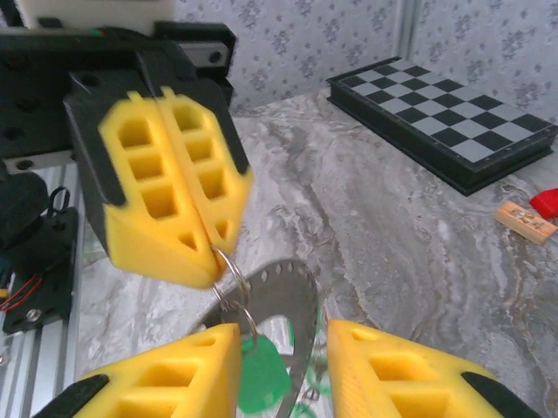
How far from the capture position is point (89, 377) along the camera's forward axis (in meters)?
0.065

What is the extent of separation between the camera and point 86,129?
99 mm

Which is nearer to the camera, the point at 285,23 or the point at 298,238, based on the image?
the point at 298,238

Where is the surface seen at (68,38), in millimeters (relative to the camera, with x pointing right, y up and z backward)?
(-69, 56, -111)

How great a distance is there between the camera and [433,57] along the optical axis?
741mm

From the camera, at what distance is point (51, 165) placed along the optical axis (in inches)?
5.68

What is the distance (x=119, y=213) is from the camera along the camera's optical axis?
0.097 metres

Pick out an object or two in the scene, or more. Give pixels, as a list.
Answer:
- keyring (263,375)

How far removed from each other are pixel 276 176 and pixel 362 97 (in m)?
0.223

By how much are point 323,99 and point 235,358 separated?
0.676 m

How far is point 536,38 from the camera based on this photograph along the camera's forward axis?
530 millimetres

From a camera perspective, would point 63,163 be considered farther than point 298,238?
No

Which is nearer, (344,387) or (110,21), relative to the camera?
(344,387)

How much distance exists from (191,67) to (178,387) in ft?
0.352

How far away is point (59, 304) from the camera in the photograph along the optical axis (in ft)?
1.305

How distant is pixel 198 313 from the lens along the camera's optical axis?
0.381 m

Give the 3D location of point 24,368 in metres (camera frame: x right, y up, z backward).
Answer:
(-0.270, -0.169, -0.356)

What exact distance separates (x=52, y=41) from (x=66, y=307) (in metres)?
0.379
